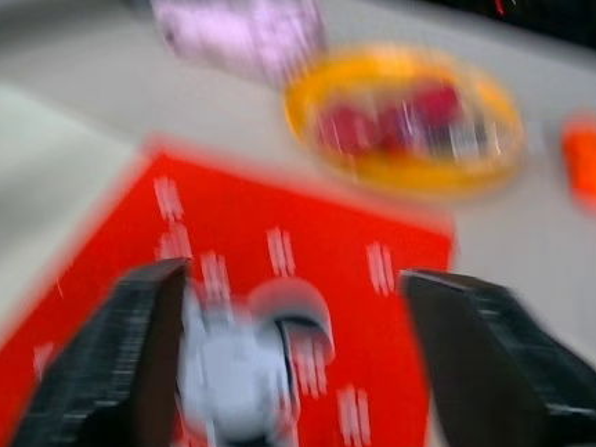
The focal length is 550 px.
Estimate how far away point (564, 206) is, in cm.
36.7
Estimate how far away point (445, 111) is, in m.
0.406
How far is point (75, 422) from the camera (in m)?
0.060
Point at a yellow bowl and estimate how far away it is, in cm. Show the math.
Location: (356, 71)
Endpoints: (285, 107), (523, 131)
Size in the image = sqrt((523 - 285)^2 + (131 - 107)^2) = 239 px
Physical size ≈ 18.2 cm
Distance = focal length * physical size / size in the image = 550 * 18.2 / 239 = 41.9 cm
